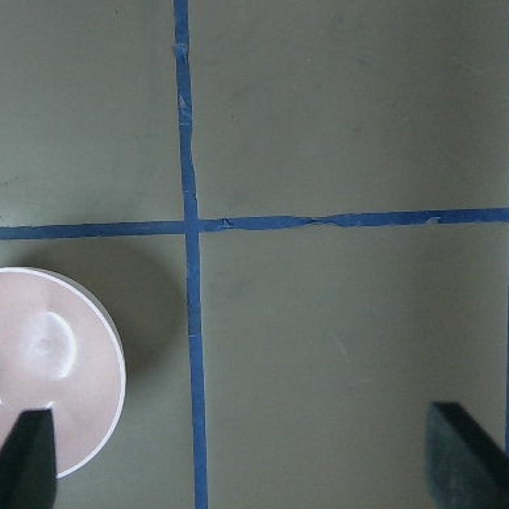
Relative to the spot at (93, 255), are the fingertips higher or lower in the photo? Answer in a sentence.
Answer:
The fingertips are lower in the photo.
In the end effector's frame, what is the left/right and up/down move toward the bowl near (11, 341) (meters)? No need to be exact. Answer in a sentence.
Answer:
In gripper coordinates, pointing the fingers straight at the bowl near (11, 341) calls for a shift of 0.15 m to the left and 0.08 m down.
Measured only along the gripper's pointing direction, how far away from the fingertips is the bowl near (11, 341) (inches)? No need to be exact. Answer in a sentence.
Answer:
The approach-axis offset between the TCP and the bowl near (11, 341) is 12 in.
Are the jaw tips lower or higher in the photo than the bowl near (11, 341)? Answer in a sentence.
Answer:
The jaw tips are lower in the photo.
